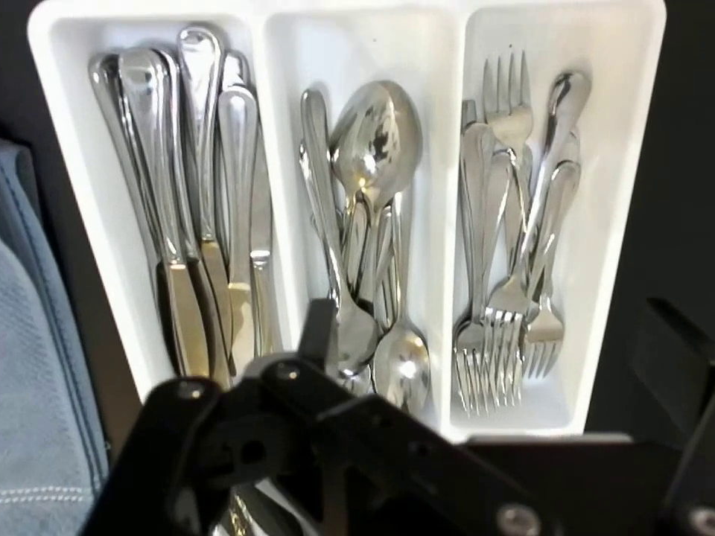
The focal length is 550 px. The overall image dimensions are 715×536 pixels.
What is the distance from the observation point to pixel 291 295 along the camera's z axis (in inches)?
12.37

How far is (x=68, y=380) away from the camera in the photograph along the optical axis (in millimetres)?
377

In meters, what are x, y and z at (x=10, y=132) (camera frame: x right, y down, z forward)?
(-0.190, -0.074, 0.311)

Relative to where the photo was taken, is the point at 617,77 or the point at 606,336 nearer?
the point at 617,77

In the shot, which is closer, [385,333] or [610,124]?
[610,124]

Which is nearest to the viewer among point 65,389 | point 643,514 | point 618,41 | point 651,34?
point 643,514

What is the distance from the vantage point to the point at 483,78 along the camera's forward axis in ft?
0.995

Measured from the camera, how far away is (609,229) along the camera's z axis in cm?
30.7

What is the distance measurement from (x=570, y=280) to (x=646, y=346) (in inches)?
8.34

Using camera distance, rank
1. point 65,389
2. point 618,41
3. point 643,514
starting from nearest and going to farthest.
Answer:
point 643,514 → point 618,41 → point 65,389

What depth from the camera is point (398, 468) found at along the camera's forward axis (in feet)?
0.267

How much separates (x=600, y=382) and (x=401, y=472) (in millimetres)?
376

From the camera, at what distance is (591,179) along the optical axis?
318 mm

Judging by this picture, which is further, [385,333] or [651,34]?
[385,333]

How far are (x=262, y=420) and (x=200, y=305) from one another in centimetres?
25.4

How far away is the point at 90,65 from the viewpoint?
0.274 metres

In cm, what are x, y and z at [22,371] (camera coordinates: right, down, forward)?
(-21.9, 6.8, 37.1)

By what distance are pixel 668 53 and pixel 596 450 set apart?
289mm

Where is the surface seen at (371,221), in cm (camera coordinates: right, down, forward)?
(0.9, -2.8, 33.2)

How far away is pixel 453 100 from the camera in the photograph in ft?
0.888

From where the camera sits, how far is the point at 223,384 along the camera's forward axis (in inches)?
15.11

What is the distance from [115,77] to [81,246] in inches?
4.44

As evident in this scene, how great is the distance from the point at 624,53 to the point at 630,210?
0.344ft
